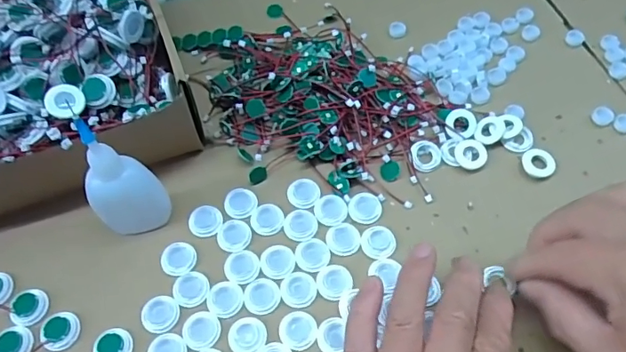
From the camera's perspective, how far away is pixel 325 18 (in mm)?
448

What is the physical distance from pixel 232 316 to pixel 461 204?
173 mm

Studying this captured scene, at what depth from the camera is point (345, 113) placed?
0.369m

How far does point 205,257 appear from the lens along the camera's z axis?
330 millimetres

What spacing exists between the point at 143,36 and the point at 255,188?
0.453 feet

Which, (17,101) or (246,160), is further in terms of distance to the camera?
(246,160)

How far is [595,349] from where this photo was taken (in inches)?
9.74

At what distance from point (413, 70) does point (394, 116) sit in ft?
0.185

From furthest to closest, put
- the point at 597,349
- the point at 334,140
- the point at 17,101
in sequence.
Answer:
the point at 334,140 → the point at 17,101 → the point at 597,349

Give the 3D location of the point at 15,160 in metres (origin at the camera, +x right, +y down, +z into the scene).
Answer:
(-0.177, -0.009, 0.297)

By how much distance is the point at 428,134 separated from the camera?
376 mm

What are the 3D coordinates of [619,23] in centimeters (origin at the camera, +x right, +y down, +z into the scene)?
(26.6, -13.2, 43.4)

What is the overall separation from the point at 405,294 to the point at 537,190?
0.144 m

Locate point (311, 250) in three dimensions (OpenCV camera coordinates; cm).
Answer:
(-0.1, 4.9, 33.2)

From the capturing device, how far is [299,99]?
37.6 centimetres

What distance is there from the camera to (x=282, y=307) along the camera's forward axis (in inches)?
12.28

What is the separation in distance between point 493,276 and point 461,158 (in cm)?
8.9

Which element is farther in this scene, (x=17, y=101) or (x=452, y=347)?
(x=17, y=101)

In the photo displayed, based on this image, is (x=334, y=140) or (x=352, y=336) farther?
(x=334, y=140)

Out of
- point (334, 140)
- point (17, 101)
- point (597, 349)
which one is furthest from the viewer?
point (334, 140)

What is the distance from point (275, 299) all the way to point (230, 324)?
0.102 ft

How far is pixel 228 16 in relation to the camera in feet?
1.564

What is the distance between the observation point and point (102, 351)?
0.972 feet
